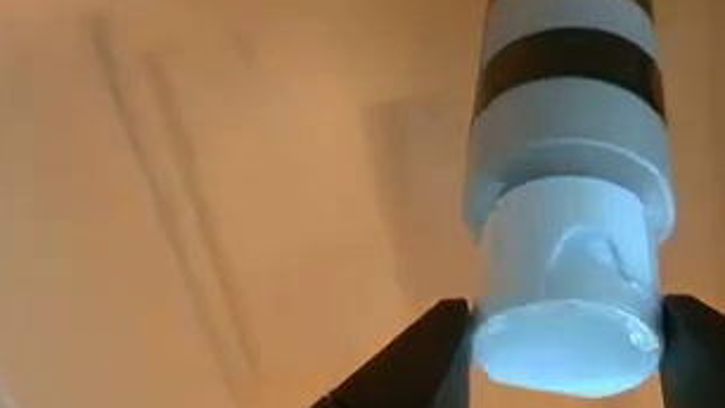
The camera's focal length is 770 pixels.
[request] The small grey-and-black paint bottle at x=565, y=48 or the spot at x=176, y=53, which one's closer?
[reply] The nearer one is the small grey-and-black paint bottle at x=565, y=48.
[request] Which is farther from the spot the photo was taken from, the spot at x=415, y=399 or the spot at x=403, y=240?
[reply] The spot at x=403, y=240 is the more distant one.
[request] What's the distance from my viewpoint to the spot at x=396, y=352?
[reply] 8.7 centimetres or so.
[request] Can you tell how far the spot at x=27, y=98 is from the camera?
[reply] 19.5 centimetres, roughly.
